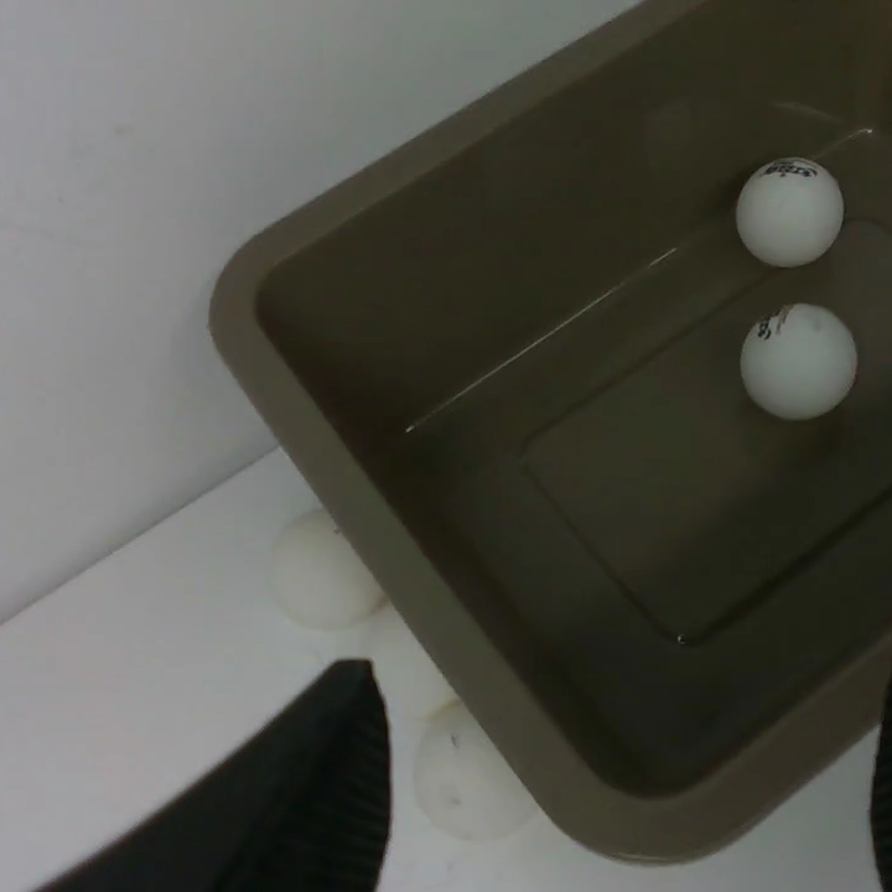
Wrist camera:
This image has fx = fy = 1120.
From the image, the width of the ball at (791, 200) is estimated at 4 centimetres.
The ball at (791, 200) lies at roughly 40 centimetres from the camera.
